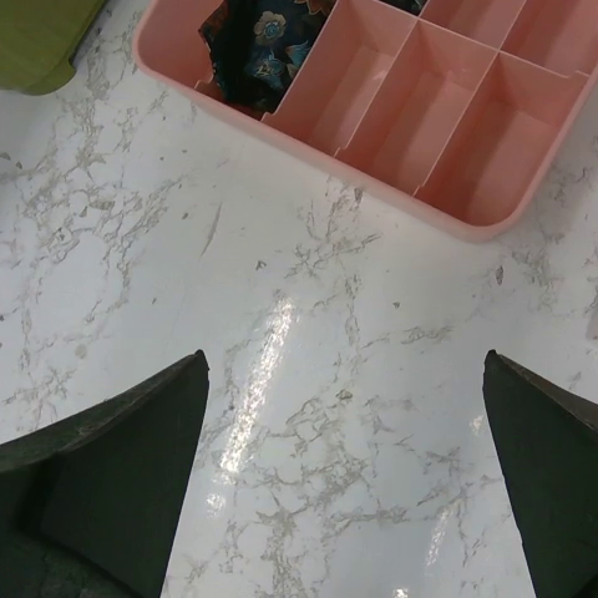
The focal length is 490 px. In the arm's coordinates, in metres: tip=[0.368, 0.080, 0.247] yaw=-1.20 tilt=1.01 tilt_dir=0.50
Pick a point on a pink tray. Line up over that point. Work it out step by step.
Pink tray: at (442, 111)
Going straight down, the gripper lands at: (407, 364)
Error right in the image ≈ 0.033 m
Error up in the image ≈ 0.198 m
Image right, in the arm's axes = (cos(yaw), sin(yaw)) = (cos(-1.20), sin(-1.20)) = (0.362, -0.932)
Image up, in the arm's axes = (-sin(yaw), cos(yaw)) = (0.932, 0.362)
Move = error right × image right + error up × image up = 0.033 × (0.362, -0.932) + 0.198 × (0.932, 0.362) = (0.196, 0.041) m
Target = tip + move = (0.368, 0.080) + (0.196, 0.041) = (0.564, 0.121) m
Length of the move = √(0.196² + 0.041²) = 0.200 m
Lined up to begin with (within 0.02 m)? 0.200 ≥ 0.02, so no
